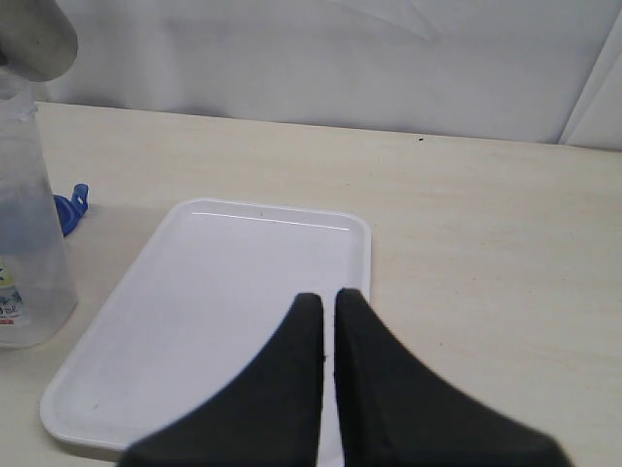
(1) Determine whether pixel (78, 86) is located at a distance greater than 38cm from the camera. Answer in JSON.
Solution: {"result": true}
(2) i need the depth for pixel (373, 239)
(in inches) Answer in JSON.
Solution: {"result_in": 19.1}
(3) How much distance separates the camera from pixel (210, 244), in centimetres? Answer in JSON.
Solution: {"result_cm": 46.2}
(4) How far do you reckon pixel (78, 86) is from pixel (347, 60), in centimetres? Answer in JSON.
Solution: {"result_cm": 40.7}
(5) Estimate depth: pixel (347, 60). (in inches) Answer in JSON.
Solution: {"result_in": 25.1}
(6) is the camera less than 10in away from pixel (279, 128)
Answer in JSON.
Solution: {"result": false}
